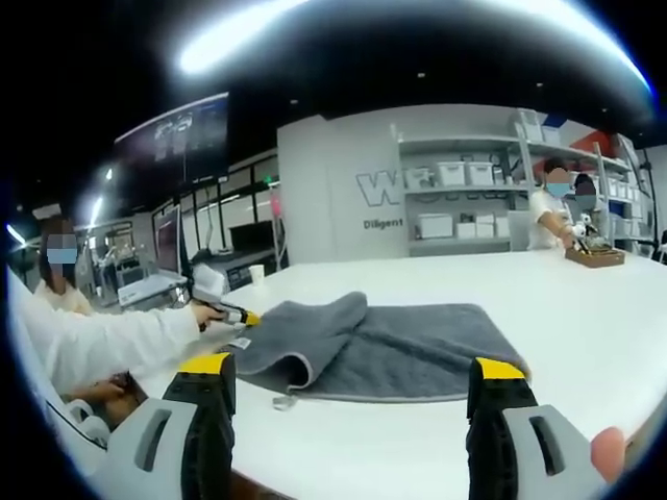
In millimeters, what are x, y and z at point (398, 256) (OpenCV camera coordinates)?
(724, -46, 2919)

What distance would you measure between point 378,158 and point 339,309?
2707 mm

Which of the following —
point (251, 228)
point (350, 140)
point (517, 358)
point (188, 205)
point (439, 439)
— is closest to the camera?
point (439, 439)

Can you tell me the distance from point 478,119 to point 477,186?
1.36 m

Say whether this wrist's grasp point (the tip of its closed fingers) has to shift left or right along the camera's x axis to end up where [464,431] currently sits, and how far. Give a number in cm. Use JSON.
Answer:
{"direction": "right", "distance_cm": 12.5}

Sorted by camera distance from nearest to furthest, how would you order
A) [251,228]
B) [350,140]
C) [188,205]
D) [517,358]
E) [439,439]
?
[439,439]
[517,358]
[350,140]
[251,228]
[188,205]

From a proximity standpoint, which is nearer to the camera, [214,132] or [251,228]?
[214,132]

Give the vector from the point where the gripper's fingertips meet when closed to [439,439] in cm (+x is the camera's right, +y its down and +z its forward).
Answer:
(9.4, 14.5, 4.1)

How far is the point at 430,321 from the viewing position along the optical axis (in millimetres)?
452

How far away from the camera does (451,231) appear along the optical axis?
7.619 feet

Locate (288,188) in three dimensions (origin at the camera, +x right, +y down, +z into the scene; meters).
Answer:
(-0.810, -1.033, 2.968)

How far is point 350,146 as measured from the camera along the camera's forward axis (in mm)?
2784

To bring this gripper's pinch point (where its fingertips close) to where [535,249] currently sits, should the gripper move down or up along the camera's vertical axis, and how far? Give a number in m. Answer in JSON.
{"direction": "up", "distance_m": 0.131}

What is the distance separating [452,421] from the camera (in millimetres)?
188

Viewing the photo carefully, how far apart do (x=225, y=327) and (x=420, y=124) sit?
10.265 feet

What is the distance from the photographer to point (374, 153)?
2.73 m

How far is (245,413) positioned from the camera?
0.766 feet

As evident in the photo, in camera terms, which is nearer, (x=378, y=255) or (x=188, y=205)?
(x=378, y=255)

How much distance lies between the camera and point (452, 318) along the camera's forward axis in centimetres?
44.4

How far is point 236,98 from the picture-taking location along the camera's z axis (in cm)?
206.5

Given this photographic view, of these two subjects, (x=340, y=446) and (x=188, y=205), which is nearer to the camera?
(x=340, y=446)

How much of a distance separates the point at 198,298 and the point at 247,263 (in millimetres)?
2391

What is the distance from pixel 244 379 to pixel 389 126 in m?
3.17

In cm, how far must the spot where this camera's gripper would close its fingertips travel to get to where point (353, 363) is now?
24.7

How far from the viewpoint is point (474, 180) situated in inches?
74.70

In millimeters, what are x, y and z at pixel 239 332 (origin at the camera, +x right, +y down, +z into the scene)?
(-261, 180, 481)

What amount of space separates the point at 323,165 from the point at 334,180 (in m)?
0.27
